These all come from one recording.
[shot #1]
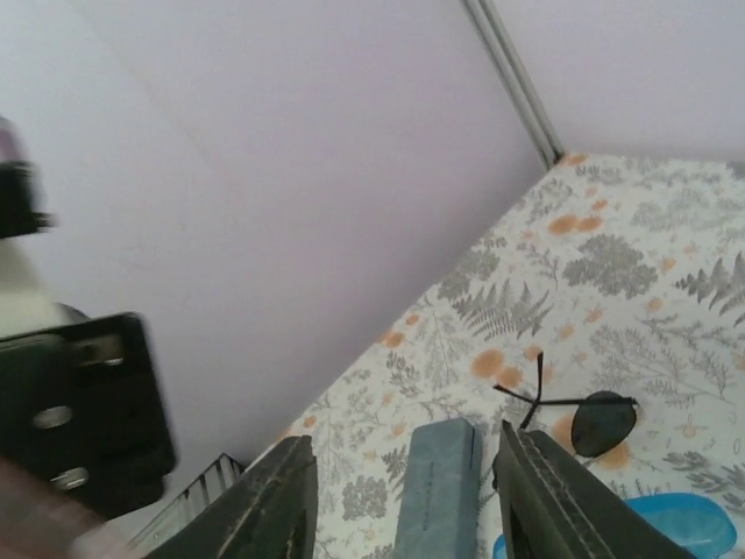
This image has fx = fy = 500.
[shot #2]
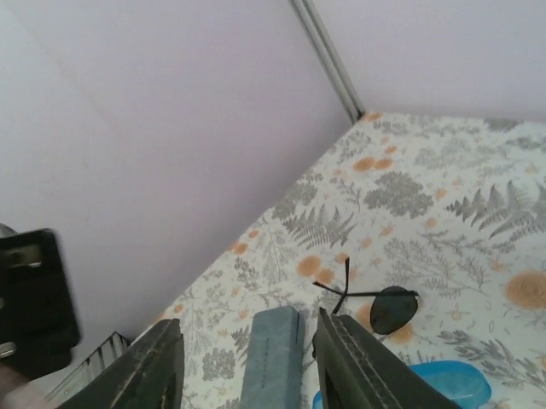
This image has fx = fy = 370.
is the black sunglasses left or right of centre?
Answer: right
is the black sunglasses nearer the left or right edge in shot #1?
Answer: right
